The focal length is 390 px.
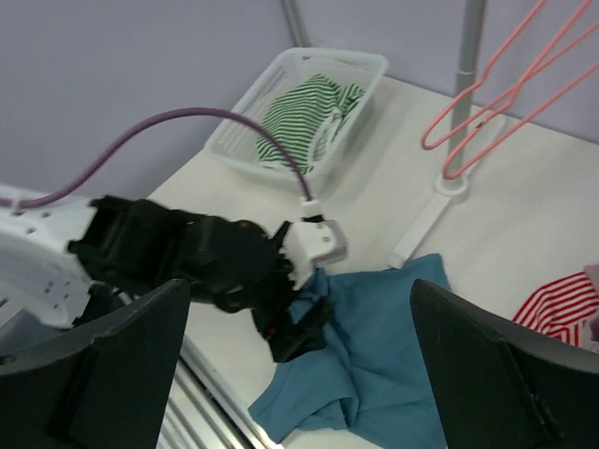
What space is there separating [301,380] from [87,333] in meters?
0.488

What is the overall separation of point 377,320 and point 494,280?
0.185 m

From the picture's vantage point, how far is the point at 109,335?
8.9cm

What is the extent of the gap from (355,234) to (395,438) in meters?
0.325

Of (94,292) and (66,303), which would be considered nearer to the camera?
(66,303)

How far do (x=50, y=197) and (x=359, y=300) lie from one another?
1.409 feet

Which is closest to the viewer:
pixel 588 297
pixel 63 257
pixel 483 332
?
pixel 483 332

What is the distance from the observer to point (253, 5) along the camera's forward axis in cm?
89.9

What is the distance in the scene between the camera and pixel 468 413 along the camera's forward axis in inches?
3.82

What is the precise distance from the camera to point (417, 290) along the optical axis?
0.142 m

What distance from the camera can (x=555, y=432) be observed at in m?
0.064

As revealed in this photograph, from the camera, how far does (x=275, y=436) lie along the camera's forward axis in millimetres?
522

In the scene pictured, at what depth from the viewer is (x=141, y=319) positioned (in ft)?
0.342

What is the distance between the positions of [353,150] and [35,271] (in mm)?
581

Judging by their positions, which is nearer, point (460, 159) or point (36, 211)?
point (36, 211)

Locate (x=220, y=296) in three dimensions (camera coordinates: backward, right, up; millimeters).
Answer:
(-386, -78, -71)

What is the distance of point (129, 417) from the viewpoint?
0.097m

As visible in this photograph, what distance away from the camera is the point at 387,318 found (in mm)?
574

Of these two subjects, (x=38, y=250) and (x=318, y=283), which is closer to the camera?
(x=38, y=250)

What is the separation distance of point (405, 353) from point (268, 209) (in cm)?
37.6

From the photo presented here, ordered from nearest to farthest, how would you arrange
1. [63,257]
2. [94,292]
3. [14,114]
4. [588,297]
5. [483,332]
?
[483,332] → [63,257] → [588,297] → [94,292] → [14,114]

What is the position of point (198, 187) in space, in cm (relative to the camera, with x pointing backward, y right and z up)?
(-86.4, -22.1, 8.1)

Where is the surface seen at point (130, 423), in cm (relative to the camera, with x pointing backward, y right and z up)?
(-9.7, -4.3, -5.1)
